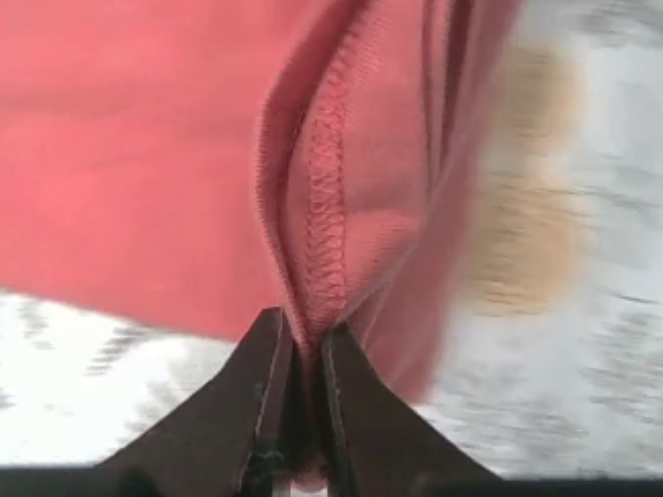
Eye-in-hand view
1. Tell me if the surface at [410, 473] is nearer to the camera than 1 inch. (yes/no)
no
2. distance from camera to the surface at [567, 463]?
around 8.9 inches
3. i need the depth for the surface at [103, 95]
around 9.2 inches
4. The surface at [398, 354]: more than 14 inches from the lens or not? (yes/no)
no
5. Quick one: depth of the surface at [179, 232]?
around 9.2 inches
